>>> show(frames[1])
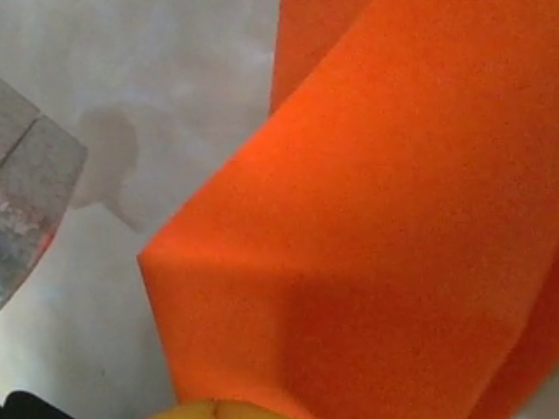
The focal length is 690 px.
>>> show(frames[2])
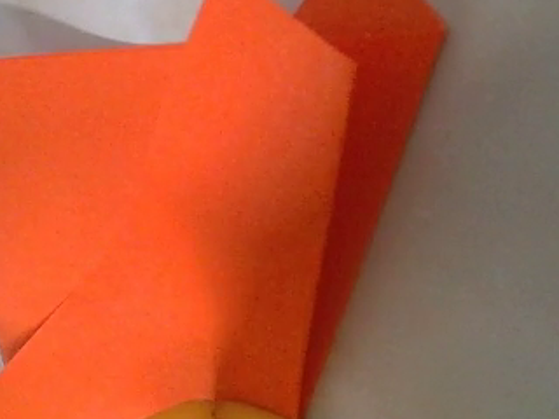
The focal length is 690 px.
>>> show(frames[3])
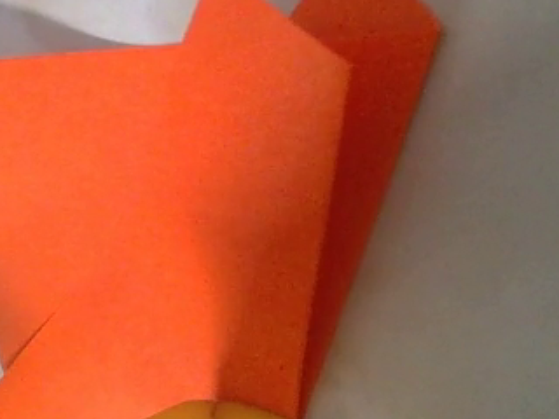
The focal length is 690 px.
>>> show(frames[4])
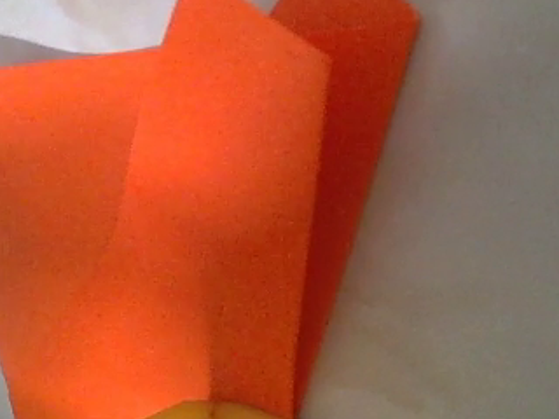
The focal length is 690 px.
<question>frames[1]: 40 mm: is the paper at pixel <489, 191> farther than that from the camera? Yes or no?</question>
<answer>yes</answer>
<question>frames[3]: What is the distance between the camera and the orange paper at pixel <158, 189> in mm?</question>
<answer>86 mm</answer>
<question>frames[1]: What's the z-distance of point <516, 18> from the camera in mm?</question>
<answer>87 mm</answer>
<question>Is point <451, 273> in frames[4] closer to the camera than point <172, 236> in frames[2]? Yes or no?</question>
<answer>yes</answer>
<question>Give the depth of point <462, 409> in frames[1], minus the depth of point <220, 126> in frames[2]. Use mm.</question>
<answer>21 mm</answer>
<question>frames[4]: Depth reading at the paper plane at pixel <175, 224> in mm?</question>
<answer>80 mm</answer>
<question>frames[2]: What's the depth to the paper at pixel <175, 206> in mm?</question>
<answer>85 mm</answer>
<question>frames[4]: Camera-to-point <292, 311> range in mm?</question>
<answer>77 mm</answer>
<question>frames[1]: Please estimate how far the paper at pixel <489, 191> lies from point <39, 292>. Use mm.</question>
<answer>138 mm</answer>
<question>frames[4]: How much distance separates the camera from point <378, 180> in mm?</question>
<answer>67 mm</answer>
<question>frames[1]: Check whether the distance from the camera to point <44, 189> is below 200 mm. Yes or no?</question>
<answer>yes</answer>
